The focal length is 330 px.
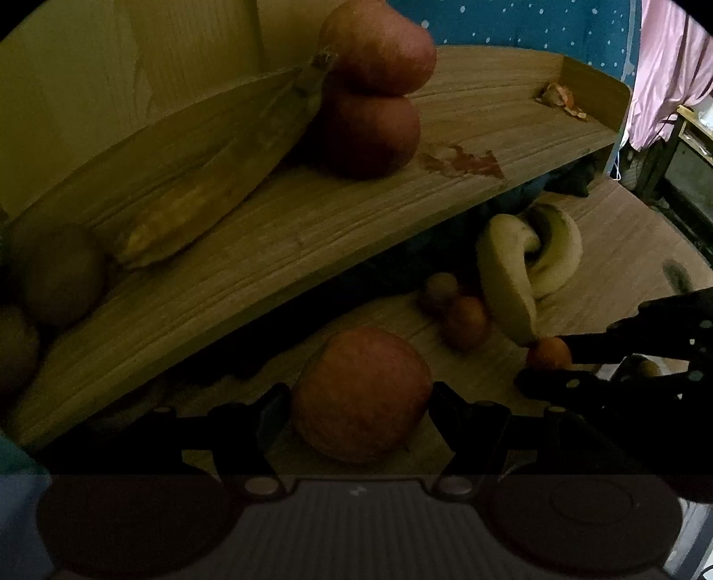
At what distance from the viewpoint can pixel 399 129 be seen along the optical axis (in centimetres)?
16.9

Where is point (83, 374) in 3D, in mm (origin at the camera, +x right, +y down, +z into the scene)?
(-151, 35, 132)

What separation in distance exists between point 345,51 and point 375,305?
0.164 m

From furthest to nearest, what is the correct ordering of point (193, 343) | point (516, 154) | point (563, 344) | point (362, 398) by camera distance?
point (516, 154)
point (563, 344)
point (193, 343)
point (362, 398)

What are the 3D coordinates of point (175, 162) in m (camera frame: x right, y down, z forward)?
(-0.114, -0.092, 0.169)

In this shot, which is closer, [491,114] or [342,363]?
[342,363]

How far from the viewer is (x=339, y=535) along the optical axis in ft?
0.155

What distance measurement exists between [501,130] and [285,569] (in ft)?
1.063

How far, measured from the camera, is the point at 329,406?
124 millimetres

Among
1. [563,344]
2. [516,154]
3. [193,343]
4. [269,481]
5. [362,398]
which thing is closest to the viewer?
[269,481]

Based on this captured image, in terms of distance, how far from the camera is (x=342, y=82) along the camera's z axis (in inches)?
6.07

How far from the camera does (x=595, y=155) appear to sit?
0.998ft

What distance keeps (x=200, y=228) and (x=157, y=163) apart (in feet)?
0.186

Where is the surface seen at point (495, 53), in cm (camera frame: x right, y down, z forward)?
(13.9, -25.9, 23.8)

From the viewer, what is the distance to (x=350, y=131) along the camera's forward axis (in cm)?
16.9

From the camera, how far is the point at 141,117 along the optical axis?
0.147 m

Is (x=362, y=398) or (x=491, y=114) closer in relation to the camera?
(x=362, y=398)

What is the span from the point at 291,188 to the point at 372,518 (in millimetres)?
191

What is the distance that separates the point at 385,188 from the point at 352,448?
0.152 m

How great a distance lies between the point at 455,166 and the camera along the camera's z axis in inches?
8.35

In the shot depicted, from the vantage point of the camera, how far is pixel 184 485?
0.057 meters

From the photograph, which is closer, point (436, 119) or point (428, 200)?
point (428, 200)

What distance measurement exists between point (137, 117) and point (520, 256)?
259mm
